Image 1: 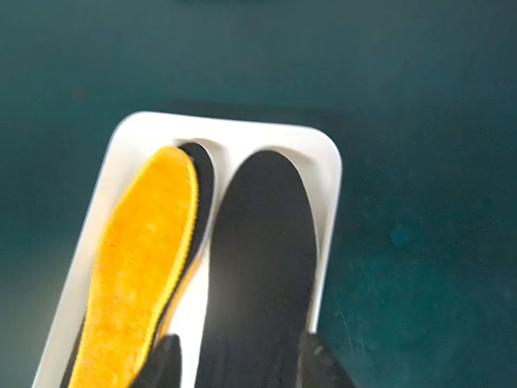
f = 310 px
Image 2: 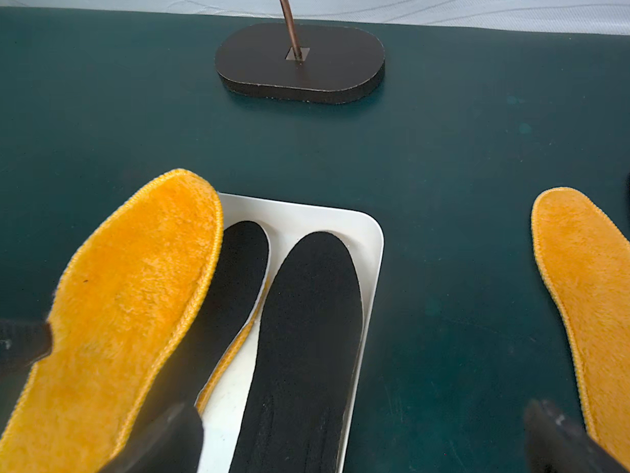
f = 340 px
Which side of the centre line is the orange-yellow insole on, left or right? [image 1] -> left
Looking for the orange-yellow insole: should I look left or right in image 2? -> right
